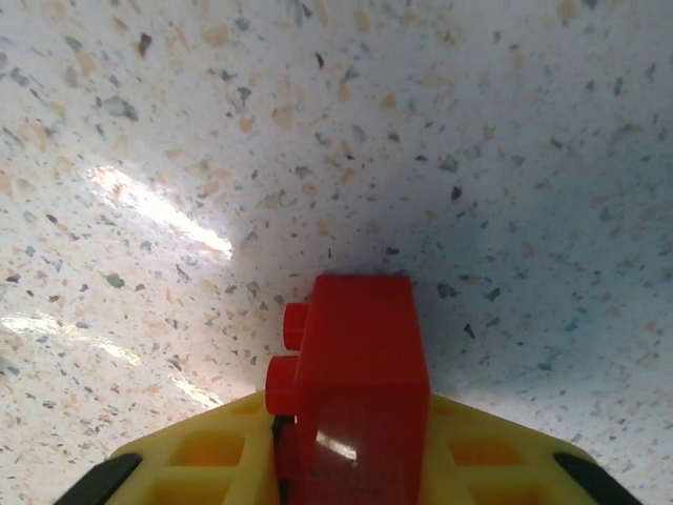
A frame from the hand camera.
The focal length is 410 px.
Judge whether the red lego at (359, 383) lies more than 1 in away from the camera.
Yes
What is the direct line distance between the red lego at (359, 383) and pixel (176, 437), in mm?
roughly 33 mm
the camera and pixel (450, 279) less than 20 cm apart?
Yes
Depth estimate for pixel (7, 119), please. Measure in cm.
That's 7.4 cm.
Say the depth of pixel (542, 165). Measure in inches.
2.9 in, roughly.
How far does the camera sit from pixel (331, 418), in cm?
Its depth is about 6.1 cm.
